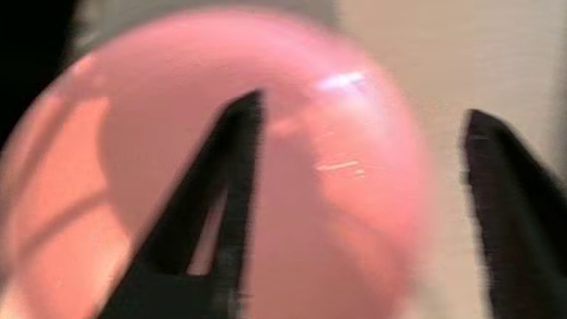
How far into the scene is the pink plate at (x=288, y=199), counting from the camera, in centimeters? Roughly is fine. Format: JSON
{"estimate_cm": 29}
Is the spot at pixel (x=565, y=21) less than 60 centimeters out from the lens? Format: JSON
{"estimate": true}
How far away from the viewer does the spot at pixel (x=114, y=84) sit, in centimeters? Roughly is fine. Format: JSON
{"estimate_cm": 26}
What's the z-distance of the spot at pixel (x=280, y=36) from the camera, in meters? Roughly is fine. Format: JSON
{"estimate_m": 0.28}
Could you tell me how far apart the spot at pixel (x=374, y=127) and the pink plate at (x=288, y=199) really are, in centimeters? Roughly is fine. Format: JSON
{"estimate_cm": 6}
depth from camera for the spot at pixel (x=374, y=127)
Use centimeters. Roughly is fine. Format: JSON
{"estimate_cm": 30}
